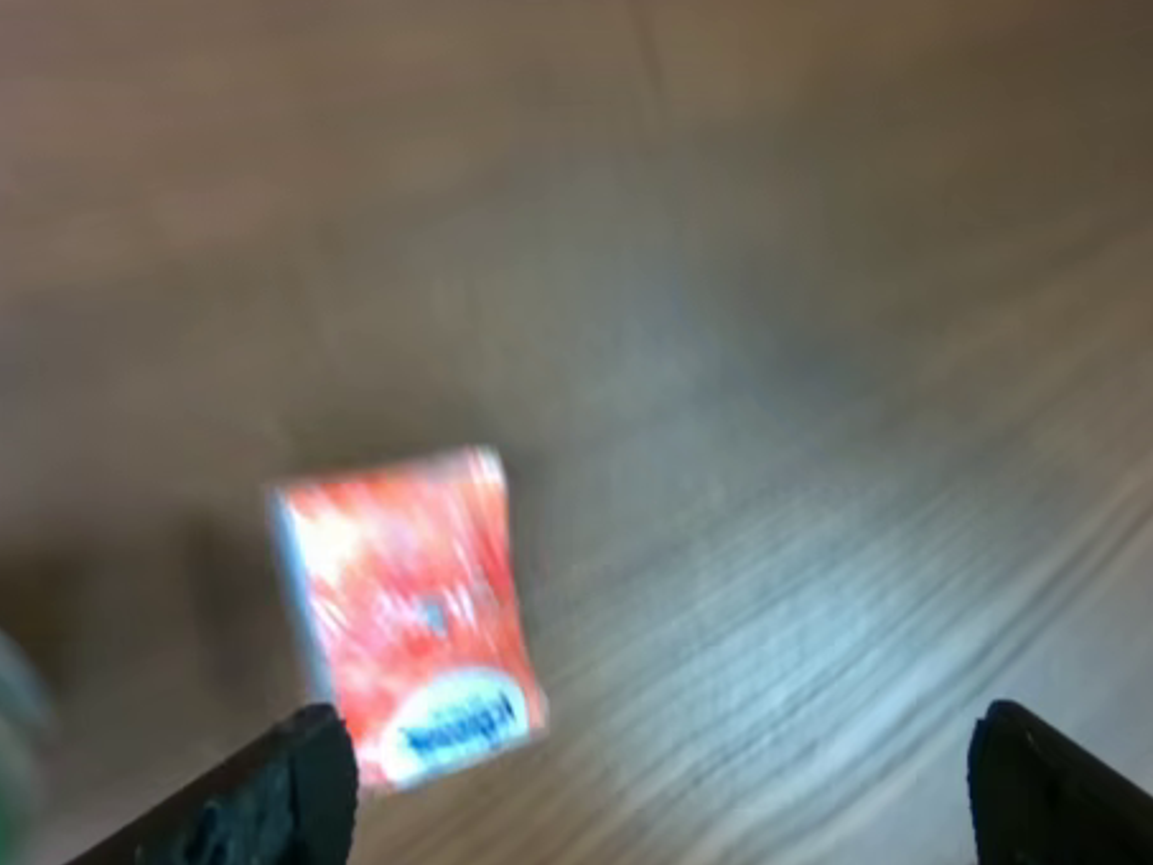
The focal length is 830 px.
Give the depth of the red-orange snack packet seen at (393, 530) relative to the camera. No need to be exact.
approx. 20 cm
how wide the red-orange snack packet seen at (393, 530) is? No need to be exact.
approx. 5 cm
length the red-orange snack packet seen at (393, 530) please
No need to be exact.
approx. 8 cm
